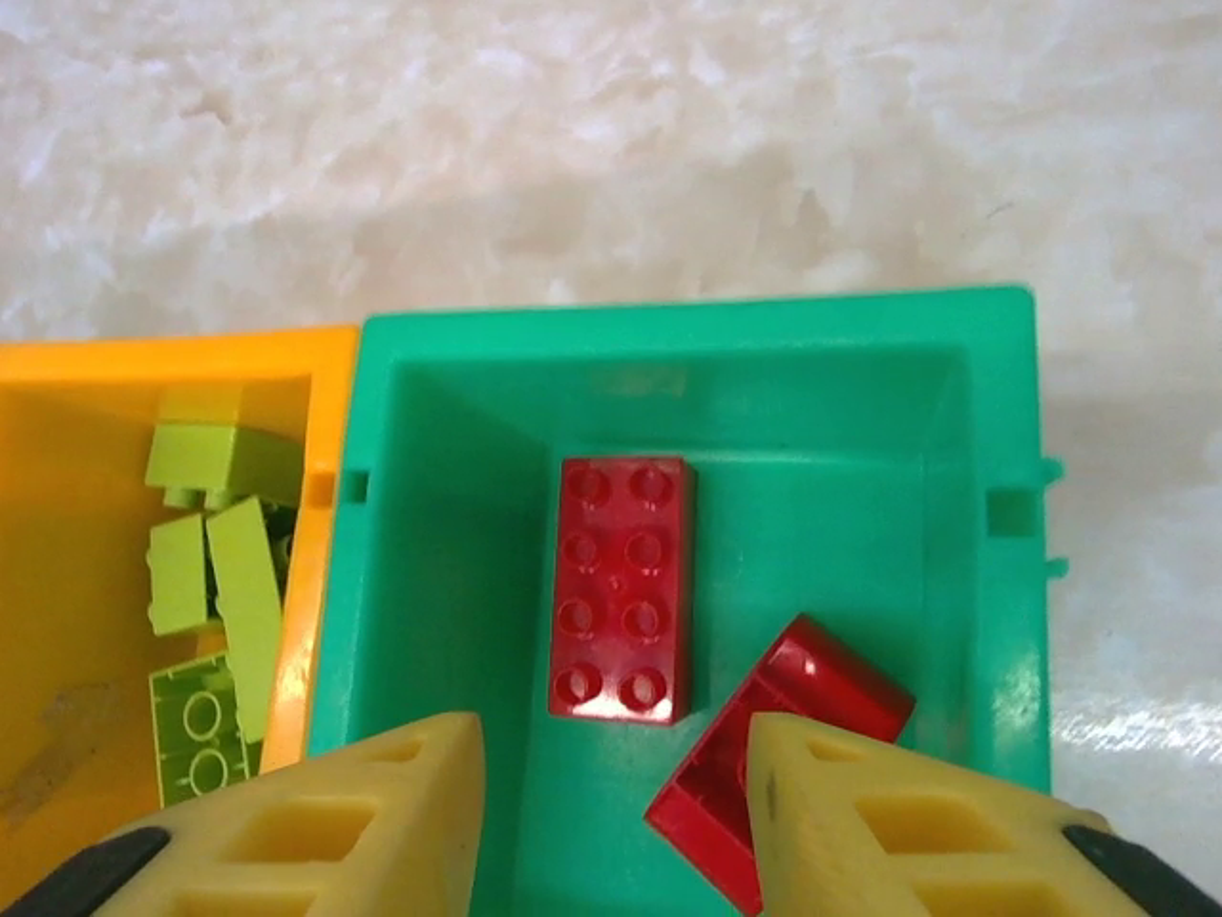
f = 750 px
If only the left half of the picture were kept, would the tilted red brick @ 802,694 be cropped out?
yes
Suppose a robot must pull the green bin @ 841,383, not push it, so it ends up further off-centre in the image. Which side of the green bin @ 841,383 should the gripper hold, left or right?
right
